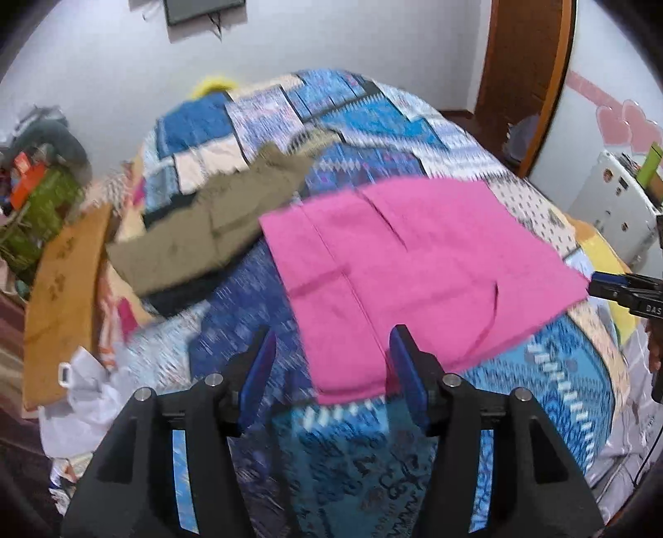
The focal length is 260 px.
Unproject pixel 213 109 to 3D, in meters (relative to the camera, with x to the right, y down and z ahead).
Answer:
(-0.326, -0.432, 0.543)

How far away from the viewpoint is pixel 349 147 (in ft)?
1.139

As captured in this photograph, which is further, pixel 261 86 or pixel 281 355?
pixel 261 86

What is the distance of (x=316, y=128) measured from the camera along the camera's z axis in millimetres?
419

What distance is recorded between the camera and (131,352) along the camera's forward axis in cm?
24.8

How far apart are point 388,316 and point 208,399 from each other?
12.2cm

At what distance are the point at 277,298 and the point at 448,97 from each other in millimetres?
2384

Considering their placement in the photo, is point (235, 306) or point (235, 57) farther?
point (235, 57)

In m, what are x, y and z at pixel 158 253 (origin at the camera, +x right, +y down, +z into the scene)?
(-0.266, -0.020, 0.322)

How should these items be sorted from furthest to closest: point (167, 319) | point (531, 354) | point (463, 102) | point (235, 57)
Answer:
point (463, 102) → point (235, 57) → point (167, 319) → point (531, 354)

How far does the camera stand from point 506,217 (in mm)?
252

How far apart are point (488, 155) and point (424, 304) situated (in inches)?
19.68

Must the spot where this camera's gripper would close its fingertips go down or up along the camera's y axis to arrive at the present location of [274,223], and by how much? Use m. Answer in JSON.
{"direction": "up", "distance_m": 0.078}

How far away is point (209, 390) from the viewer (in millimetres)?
67

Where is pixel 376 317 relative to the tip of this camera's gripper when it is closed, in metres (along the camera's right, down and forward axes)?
(0.028, -0.002, 0.031)

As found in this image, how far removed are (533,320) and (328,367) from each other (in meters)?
0.156

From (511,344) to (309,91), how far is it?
2.379ft

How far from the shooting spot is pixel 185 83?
92.8 cm

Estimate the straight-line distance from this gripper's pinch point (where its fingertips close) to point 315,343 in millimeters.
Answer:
30

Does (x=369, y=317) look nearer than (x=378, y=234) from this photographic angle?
Yes

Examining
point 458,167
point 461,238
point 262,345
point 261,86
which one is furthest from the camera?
point 261,86

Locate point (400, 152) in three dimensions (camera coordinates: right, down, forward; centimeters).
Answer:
(11.0, -18.8, 37.7)

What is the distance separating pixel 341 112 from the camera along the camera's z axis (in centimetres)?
56.2

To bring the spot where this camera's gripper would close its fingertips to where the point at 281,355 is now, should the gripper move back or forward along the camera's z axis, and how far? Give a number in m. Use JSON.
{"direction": "forward", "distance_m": 0.045}

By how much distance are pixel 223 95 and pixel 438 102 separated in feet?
6.288

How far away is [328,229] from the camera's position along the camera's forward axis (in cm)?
22.9

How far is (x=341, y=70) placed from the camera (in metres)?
0.599
